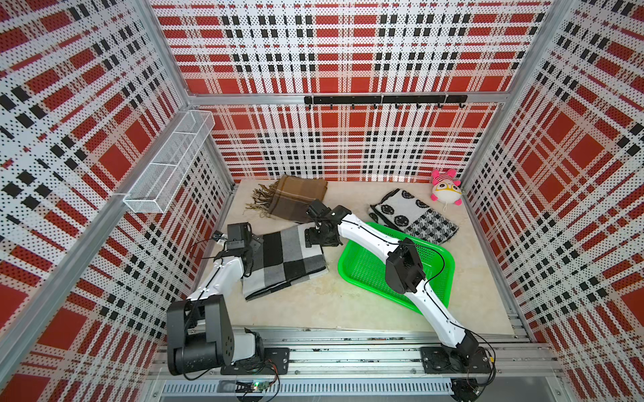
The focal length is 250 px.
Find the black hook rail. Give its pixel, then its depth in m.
(353, 101), 0.899 m
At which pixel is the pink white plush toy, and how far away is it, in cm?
(446, 189), 111.0 cm
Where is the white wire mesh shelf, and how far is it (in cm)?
(159, 184), 72.1 cm
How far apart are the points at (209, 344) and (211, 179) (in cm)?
86.2
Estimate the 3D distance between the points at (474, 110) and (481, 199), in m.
0.40
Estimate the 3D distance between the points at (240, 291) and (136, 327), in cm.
29.0
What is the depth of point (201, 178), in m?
1.04
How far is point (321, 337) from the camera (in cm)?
82.2
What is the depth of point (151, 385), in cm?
72.0
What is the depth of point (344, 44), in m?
0.79
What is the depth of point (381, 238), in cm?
65.2
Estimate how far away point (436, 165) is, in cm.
120.3
